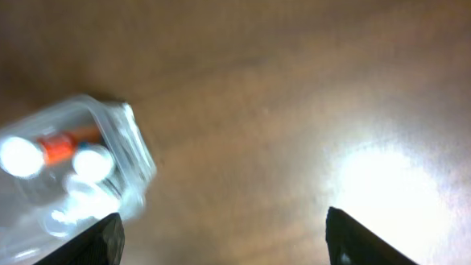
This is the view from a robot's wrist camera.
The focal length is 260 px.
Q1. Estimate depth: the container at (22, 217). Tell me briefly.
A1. Maybe 39.2 cm.

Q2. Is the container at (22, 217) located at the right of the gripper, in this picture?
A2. No.

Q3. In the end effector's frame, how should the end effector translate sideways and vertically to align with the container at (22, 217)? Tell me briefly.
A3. Move 29.3 cm to the left and 21.0 cm down.

